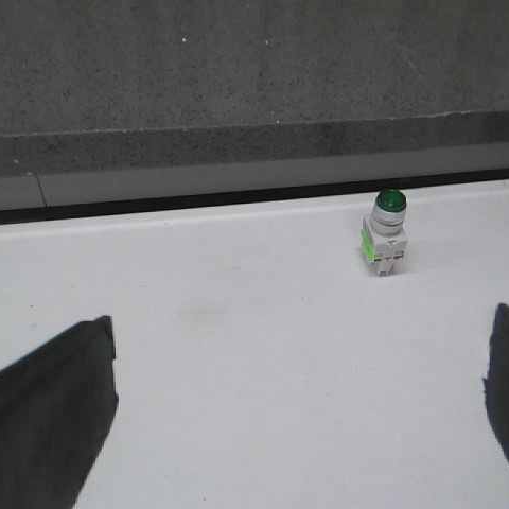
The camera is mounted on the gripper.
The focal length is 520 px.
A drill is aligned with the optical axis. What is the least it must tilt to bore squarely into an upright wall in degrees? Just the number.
48
